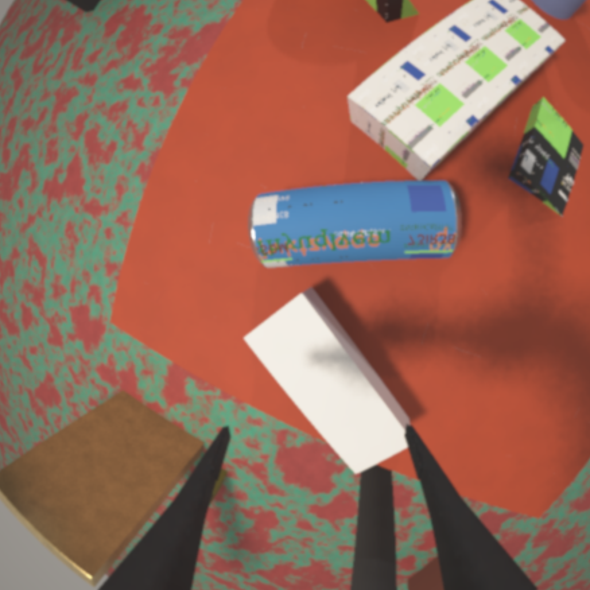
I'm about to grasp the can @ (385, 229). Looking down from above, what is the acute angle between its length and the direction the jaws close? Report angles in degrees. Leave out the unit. 4
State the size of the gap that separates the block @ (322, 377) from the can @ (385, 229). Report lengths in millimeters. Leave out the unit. 18
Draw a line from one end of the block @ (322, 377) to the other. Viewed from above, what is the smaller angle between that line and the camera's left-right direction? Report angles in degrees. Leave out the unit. 52
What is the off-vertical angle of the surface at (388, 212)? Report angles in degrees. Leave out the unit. 84
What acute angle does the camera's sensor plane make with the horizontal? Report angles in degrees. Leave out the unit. 15
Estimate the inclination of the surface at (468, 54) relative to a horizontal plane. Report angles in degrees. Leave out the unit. 0
